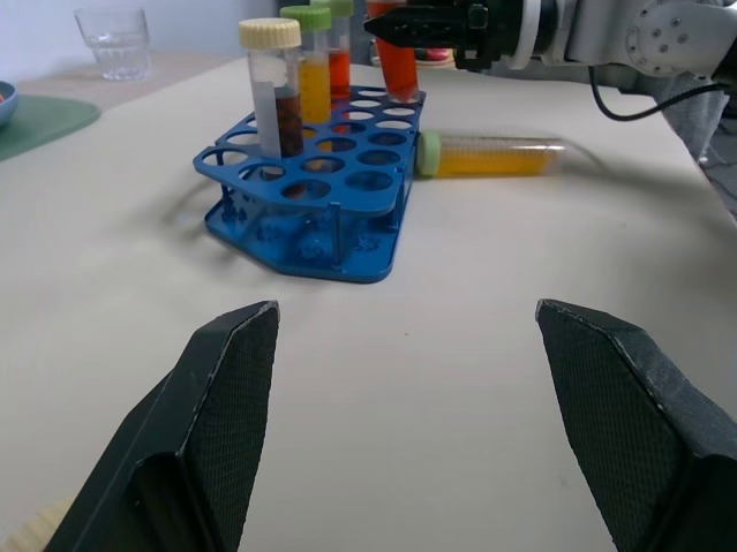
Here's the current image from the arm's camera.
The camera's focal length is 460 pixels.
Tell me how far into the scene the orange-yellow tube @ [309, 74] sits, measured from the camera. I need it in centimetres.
32.8 cm from the camera.
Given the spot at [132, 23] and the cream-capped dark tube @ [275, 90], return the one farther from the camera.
That's the spot at [132, 23].
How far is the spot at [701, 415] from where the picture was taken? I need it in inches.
Somewhere near 2.4 in.
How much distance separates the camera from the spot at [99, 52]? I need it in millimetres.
Roughly 633 mm from the viewpoint.
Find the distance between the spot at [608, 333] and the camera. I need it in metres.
About 0.076 m from the camera.
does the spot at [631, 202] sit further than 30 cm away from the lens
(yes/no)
Yes
